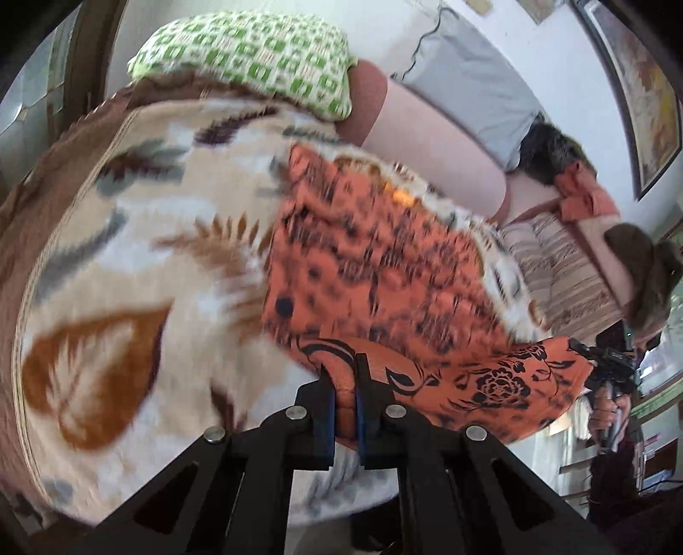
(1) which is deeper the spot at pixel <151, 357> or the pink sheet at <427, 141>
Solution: The pink sheet at <427, 141> sits farther back.
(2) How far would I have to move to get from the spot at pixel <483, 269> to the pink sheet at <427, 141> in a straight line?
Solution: About 41 centimeters apart.
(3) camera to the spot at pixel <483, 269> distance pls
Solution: Around 62 centimeters.
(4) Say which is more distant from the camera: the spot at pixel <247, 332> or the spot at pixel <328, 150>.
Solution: the spot at pixel <328, 150>
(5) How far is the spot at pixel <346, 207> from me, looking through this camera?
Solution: Roughly 37 centimeters from the viewpoint.
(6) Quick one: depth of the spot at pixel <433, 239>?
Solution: Estimated at 50 centimeters.
